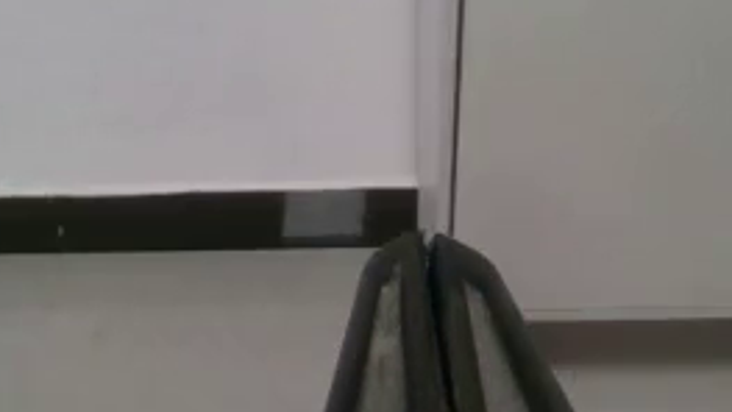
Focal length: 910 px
Let me check the distance from the spot at pixel 382,93 to the spot at pixel 70,279.
A: 39.7cm
B: 25.2cm
-> A
How far back from the lens is the spot at pixel 513,187?
A: 6.5cm
B: 14.1cm
C: 30.5cm
D: 65.9cm
-> D
Which is nearer to us in this shot, the spot at pixel 382,93 or the spot at pixel 599,20?
A: the spot at pixel 599,20
B: the spot at pixel 382,93
-> A
If you stretched a string from the spot at pixel 201,154 straight to the spot at pixel 513,187, how long would it be?
A: 182.5cm
B: 68.8cm
C: 42.3cm
D: 112.1cm
-> C
